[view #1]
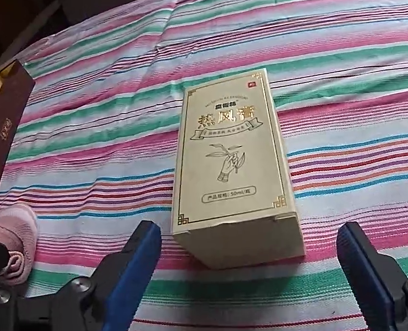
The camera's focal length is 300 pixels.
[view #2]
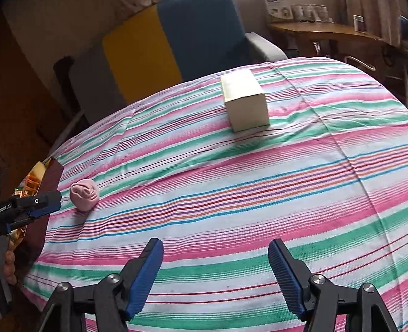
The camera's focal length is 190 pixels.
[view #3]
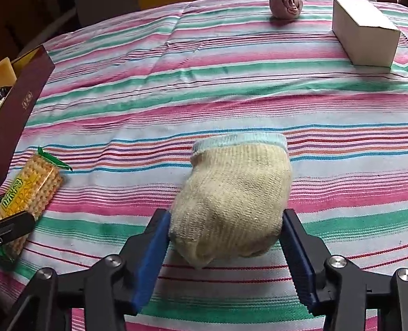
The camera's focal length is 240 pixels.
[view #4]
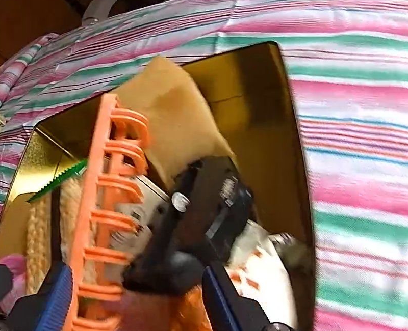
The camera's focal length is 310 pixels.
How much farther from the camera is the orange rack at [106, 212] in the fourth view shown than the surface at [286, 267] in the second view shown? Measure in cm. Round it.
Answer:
7
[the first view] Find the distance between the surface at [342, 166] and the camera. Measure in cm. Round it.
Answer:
16
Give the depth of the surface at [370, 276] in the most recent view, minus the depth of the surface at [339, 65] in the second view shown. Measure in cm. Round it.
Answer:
-14
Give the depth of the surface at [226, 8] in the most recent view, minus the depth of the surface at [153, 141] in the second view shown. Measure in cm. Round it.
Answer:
5
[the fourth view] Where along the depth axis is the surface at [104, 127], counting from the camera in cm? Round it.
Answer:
16
